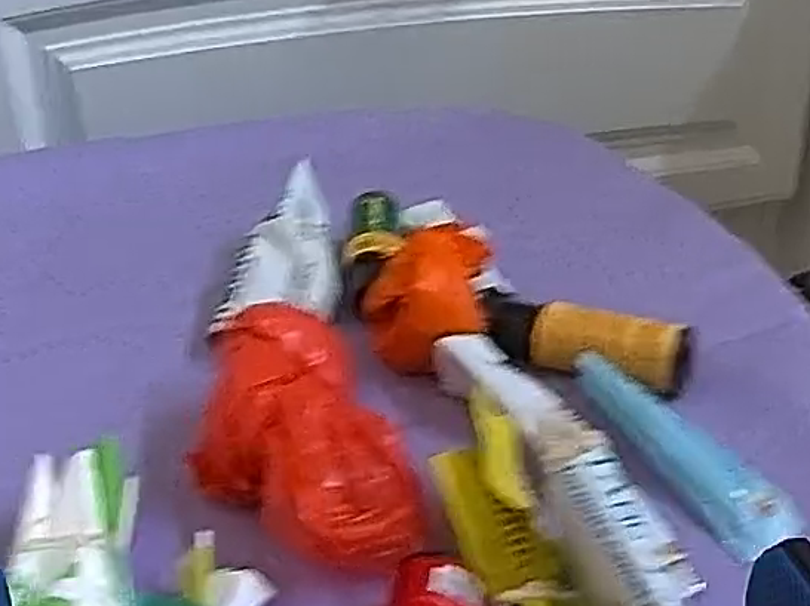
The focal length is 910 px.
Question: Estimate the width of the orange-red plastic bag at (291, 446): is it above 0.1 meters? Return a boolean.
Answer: false

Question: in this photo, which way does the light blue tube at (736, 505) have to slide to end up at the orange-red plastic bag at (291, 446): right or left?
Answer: left

